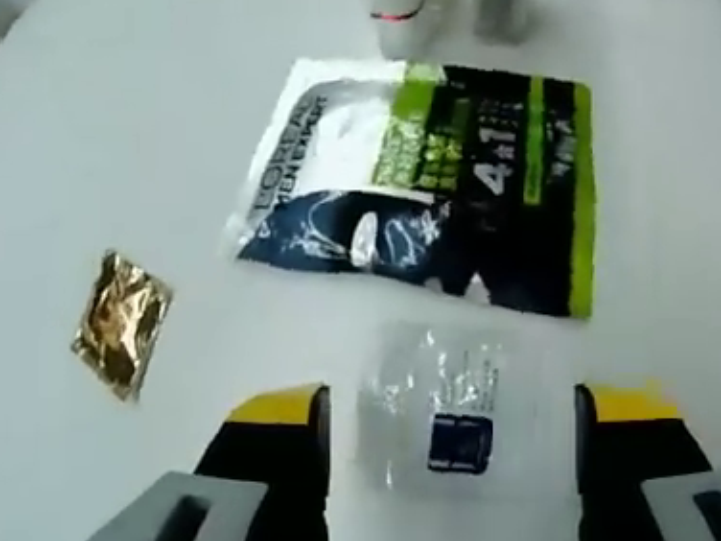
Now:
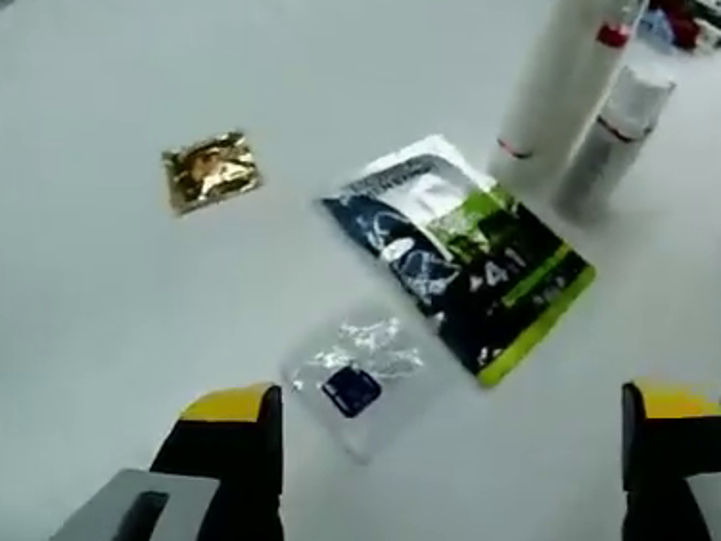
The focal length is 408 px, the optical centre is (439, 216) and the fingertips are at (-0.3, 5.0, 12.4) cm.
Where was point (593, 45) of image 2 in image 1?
out of view
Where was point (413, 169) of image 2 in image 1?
[303, 124]
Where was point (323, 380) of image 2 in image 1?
[424, 462]
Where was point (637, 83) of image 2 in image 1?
out of view
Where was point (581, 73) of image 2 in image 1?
out of view
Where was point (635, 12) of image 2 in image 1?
out of view
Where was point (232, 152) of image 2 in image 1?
[120, 280]
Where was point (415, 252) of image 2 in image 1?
[386, 226]
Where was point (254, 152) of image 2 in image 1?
[138, 264]
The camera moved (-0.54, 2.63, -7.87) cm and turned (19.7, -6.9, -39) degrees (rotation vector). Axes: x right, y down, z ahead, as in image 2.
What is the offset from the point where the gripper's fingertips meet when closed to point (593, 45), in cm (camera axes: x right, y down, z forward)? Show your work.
Match in image 1: out of view, so can't triangulate
Depth by eye ≈ 23.5 cm
Right of the camera ≈ 10.0 cm
Down from the camera ≈ -11.1 cm
Offset = (right, down, depth) − fingertips = (10.0, -11.1, 23.5) − (-0.3, 5.0, 12.4) = (10.3, -16.1, 11.1) cm
Would the fingertips close on that exact spot? no
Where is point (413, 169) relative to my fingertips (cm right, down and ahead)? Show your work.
Match in image 1: (303, 124)
Lens distortion: too large to triangulate
Depth by eye ≈ 28.6 cm
Right of the camera = (x − centre x) × depth / focal length = (413 − 439) × 28.6 / 408 = -1.8 cm
Down from the camera = (y − centre y) × depth / focal length = (169 − 216) × 28.6 / 408 = -3.3 cm
Offset = (right, down, depth) − fingertips = (-1.8, -3.3, 28.6) − (-0.3, 5.0, 12.4) = (-1.5, -8.3, 16.2) cm
Would the fingertips close on that exact spot? no
